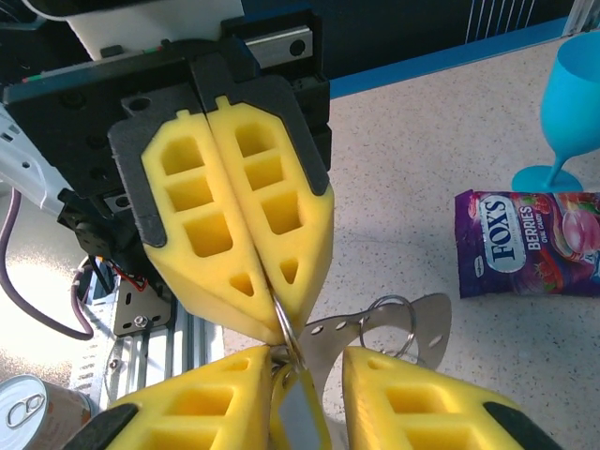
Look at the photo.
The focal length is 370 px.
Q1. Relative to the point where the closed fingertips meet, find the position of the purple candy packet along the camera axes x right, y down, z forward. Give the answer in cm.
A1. (22.0, -1.9, 27.0)

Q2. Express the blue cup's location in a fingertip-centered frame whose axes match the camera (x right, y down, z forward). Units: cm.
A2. (23.4, -13.7, 22.6)

